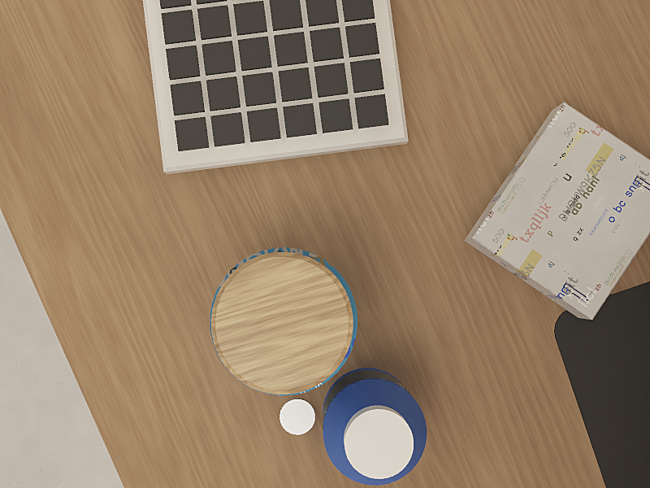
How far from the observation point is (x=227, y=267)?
51.7 centimetres

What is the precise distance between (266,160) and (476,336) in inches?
5.78

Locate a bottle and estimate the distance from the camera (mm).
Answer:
(372, 427), 417 mm

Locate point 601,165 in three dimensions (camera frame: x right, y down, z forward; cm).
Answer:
(14.1, -4.0, 49.1)

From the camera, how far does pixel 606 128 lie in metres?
0.52

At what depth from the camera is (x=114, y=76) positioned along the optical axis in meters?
0.52

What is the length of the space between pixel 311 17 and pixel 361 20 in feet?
0.09

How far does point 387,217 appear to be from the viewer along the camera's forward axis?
1.700ft

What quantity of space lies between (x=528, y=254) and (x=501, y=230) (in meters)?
0.02

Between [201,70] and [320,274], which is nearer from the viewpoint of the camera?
[320,274]

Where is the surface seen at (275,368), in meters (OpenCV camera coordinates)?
(-0.020, 0.050, 0.385)

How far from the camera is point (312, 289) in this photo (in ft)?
1.27

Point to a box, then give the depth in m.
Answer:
(569, 212), 0.490 m

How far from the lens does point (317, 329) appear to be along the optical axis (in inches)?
15.20

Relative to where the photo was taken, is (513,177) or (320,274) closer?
(320,274)

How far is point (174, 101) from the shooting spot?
1.649 feet

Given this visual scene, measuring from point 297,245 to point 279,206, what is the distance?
23 mm

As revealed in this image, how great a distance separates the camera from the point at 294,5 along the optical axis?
50.5 cm

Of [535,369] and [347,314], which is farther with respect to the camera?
[535,369]
